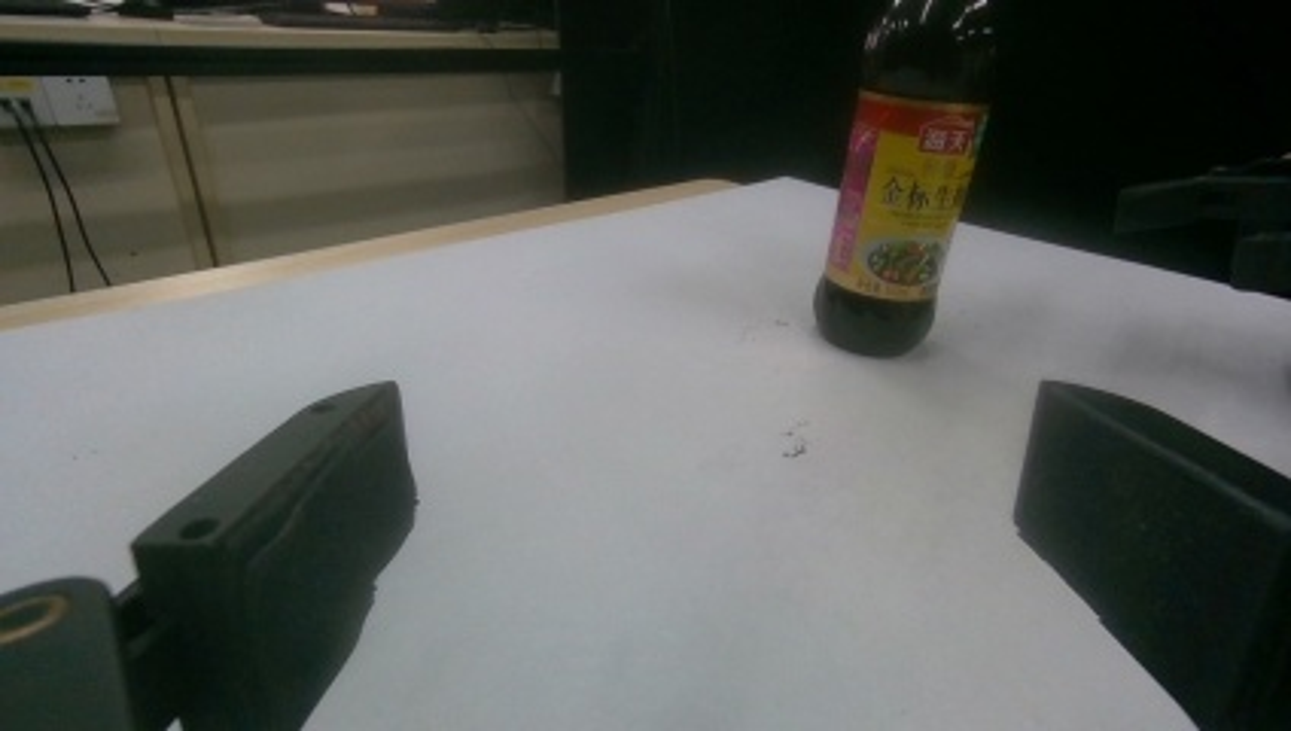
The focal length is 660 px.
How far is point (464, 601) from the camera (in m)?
0.200
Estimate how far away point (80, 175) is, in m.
1.142
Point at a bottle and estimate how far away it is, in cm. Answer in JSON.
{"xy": [930, 41], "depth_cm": 28.7}
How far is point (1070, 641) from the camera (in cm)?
20.2
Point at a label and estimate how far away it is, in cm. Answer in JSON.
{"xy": [918, 138], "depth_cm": 30.5}
